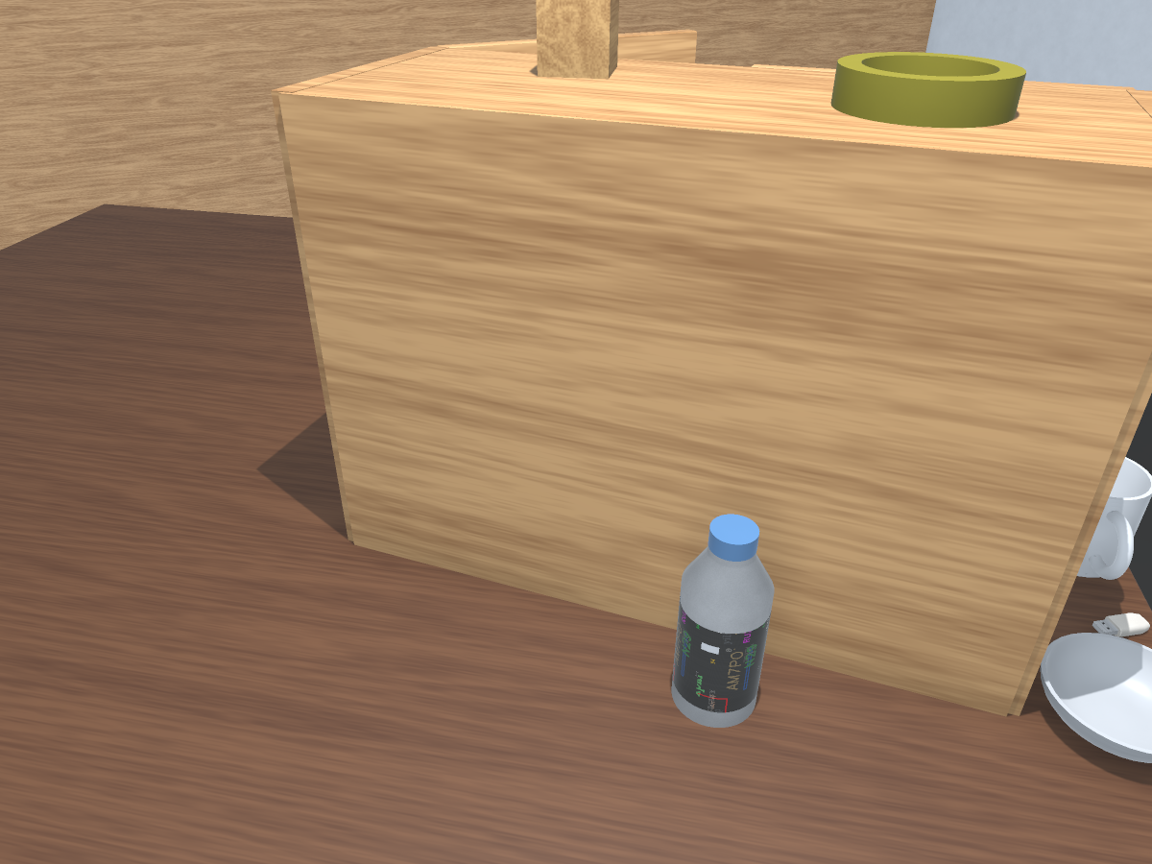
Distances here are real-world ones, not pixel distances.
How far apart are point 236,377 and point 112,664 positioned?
0.44 m

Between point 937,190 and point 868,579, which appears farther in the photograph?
point 868,579

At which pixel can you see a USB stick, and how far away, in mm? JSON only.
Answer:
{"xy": [1122, 625], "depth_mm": 643}

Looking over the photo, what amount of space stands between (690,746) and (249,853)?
27.5cm

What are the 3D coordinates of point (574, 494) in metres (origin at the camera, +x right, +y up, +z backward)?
(-0.001, -0.045, -0.620)

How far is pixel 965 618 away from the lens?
55.5cm

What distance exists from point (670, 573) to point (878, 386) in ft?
0.69

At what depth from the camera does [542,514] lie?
640 mm

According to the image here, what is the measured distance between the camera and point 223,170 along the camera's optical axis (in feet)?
9.18

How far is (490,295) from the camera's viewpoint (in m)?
0.56

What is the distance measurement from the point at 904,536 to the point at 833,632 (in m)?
0.10

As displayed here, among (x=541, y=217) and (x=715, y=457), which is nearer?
(x=541, y=217)

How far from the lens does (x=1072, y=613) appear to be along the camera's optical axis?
667 mm

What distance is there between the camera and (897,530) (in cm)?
54.1

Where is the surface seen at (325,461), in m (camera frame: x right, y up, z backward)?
(-0.246, -0.029, -0.843)

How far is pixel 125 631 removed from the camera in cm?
64.6

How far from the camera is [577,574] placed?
0.66 m

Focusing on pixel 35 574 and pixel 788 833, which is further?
pixel 35 574
